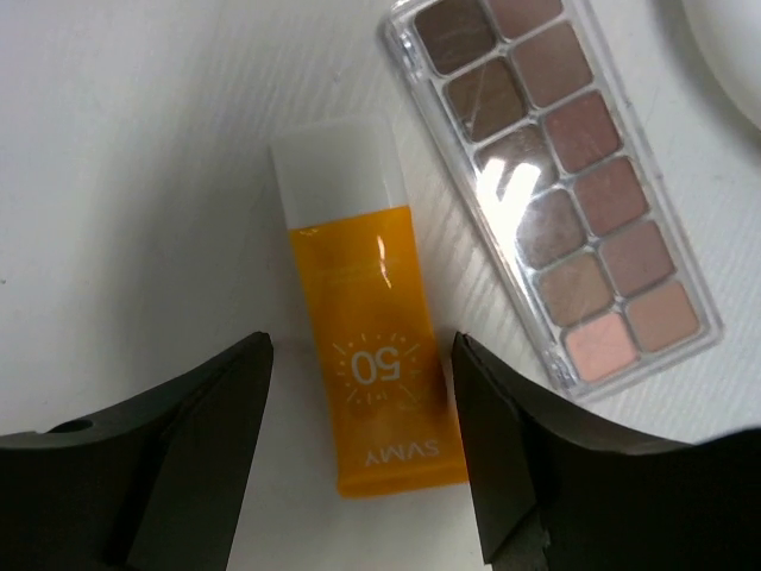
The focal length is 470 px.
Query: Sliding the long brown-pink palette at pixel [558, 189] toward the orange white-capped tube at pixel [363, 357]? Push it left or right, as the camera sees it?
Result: Left.
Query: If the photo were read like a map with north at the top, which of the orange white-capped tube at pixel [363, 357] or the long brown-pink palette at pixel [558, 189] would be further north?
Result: The long brown-pink palette.
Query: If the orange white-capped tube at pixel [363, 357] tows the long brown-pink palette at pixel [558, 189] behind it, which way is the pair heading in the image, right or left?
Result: Left.
